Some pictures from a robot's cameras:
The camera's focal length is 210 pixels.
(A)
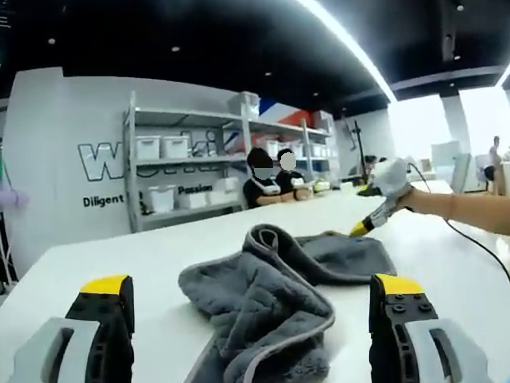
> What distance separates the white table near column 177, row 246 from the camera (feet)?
2.0 ft
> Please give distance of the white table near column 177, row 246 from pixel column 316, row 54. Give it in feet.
11.2 ft
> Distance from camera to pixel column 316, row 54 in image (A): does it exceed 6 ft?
yes
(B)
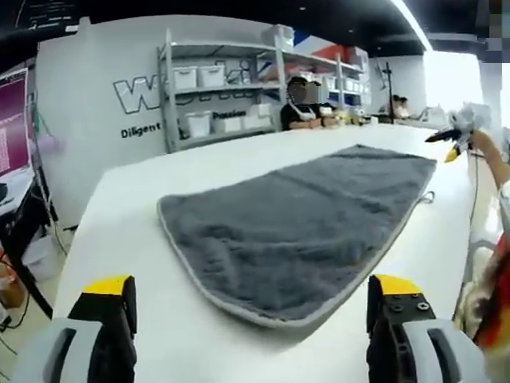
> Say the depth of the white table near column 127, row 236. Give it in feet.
0.9 ft
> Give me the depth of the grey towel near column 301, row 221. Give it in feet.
0.9 ft
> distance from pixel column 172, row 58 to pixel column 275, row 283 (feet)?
9.4 ft
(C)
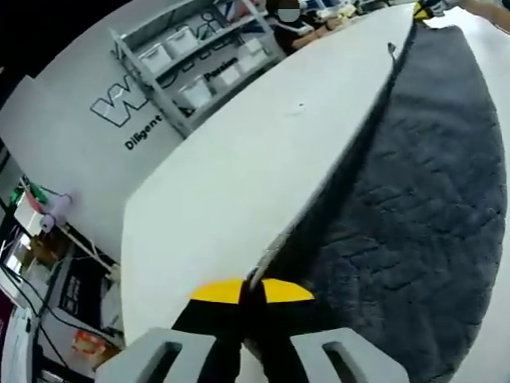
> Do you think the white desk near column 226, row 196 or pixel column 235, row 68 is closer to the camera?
the white desk near column 226, row 196
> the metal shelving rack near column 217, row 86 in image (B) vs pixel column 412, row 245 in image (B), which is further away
the metal shelving rack near column 217, row 86 in image (B)
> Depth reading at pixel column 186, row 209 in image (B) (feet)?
1.1 ft
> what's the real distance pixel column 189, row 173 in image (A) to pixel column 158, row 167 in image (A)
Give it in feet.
1.5 ft
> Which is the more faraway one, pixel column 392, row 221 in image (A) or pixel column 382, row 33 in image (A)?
pixel column 382, row 33 in image (A)
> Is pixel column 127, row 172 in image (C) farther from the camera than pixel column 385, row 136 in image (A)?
no
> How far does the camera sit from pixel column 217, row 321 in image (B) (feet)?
0.5 ft
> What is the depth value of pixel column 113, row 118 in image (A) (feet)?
6.9 ft
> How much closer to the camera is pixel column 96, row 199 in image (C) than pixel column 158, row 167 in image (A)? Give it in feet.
2.2 ft
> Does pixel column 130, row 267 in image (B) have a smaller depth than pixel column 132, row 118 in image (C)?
yes
